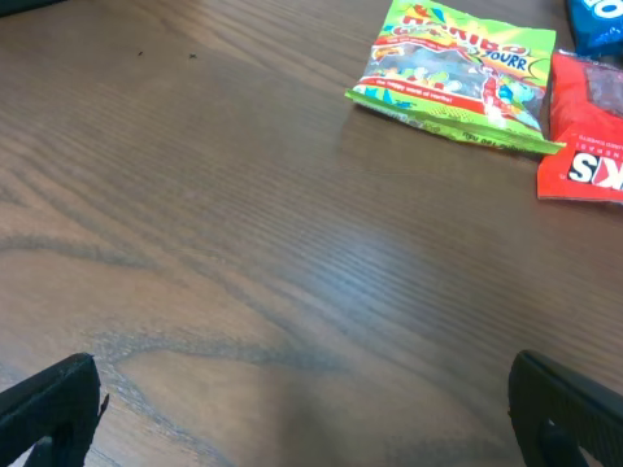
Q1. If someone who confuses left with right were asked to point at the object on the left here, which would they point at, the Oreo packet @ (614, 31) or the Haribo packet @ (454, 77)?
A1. The Oreo packet

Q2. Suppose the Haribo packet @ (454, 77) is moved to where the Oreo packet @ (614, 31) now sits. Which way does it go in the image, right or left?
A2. Right

